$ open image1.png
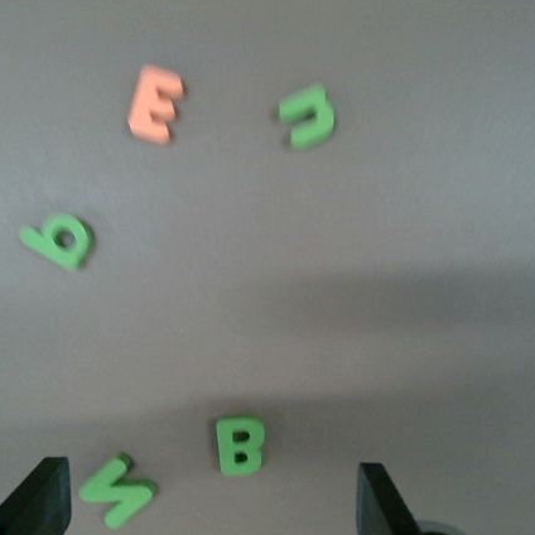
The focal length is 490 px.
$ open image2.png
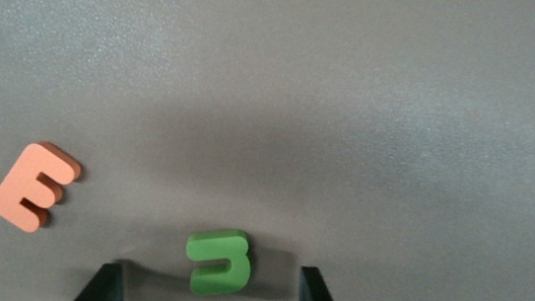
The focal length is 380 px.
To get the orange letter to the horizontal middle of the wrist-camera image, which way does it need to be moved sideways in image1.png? Right.
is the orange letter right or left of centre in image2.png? Left.
